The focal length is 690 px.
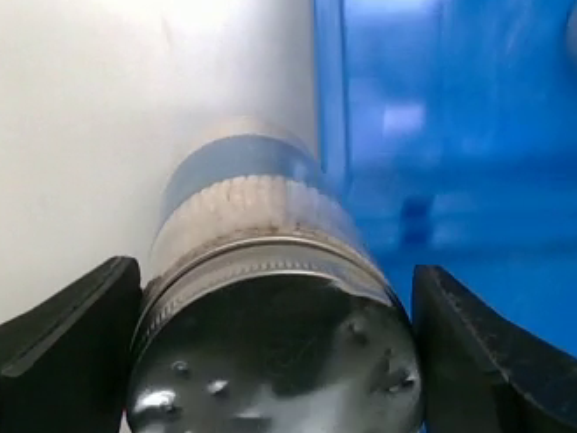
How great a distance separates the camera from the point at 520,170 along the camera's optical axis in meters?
0.37

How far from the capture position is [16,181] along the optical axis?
36.3 centimetres

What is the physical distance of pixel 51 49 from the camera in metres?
0.35

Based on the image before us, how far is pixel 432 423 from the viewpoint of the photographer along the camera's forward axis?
0.13 meters

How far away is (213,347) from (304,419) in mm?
22

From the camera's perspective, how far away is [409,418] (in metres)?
0.13

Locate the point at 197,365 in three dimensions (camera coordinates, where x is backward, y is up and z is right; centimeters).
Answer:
(-11.8, -2.5, -1.5)

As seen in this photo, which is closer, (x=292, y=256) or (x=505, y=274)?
(x=292, y=256)

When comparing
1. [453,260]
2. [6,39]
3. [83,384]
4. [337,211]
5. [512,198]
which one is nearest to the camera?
[83,384]

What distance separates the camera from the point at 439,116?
374 mm

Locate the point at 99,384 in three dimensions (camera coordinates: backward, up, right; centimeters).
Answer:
(-11.9, -2.9, -3.2)

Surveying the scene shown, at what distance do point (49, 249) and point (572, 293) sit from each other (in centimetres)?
29.4

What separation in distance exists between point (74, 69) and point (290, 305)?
280 millimetres

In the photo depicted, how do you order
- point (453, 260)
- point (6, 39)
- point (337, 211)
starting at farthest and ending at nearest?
point (453, 260) > point (6, 39) > point (337, 211)

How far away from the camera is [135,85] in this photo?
0.36 meters

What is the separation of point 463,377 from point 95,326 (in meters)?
0.06

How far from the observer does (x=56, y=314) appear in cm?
11.1

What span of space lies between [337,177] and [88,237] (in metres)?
0.17

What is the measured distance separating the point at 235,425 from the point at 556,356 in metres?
0.06

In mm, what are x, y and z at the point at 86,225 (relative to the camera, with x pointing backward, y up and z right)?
(-369, -5, -107)

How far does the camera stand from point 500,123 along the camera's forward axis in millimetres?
377

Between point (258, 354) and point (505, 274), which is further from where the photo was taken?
point (505, 274)

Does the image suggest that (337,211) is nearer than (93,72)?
Yes
